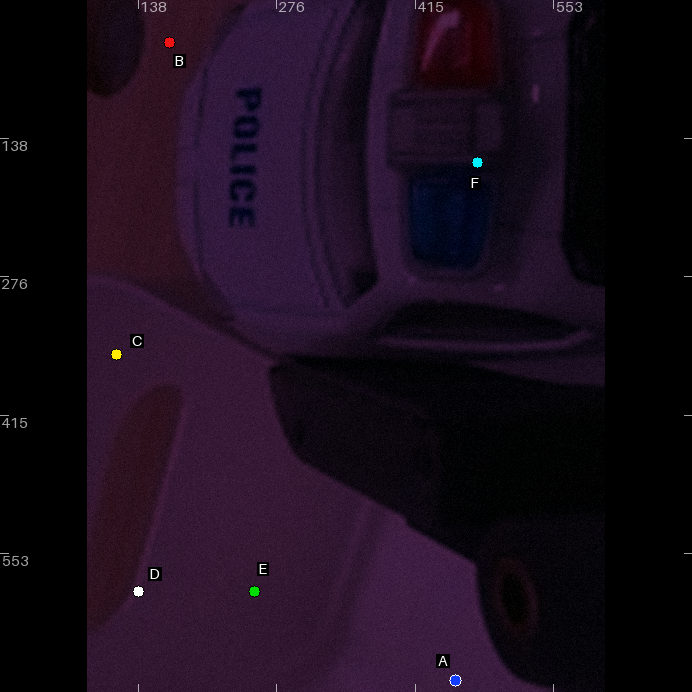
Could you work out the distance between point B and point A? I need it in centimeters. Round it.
27

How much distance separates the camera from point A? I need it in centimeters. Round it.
33

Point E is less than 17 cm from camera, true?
no

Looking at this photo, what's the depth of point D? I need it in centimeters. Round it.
30

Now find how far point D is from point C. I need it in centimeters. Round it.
9

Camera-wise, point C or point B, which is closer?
point C

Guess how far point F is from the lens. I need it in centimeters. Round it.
7

